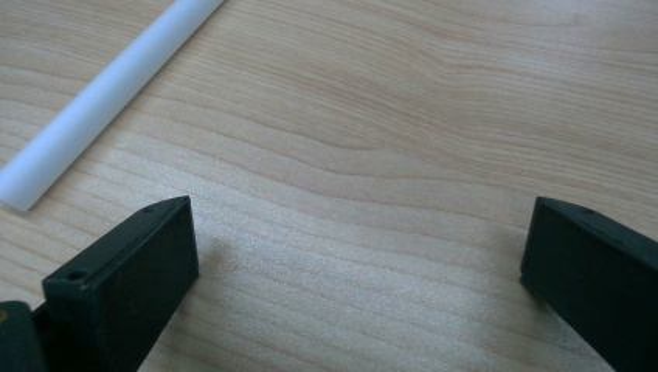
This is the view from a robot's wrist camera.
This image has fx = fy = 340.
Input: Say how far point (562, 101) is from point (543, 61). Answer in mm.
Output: distance from point (562, 101) to point (543, 61) is roughly 20mm
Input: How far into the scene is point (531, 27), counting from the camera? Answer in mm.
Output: The camera is separated from point (531, 27) by 137mm.
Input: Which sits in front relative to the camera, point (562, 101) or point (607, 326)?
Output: Between point (562, 101) and point (607, 326), the one that comes first in depth is point (607, 326).
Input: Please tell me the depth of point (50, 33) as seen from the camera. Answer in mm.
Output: From the lens, point (50, 33) is about 142mm away.
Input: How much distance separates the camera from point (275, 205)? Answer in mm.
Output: The camera sees point (275, 205) at a depth of 107mm.
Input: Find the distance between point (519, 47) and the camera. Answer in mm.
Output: The estimated depth of point (519, 47) from the camera is 133mm.
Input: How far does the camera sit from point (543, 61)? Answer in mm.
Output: The depth of point (543, 61) is 129mm.
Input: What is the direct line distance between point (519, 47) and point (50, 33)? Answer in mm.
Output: As the crow flies, point (519, 47) to point (50, 33) is 193mm.
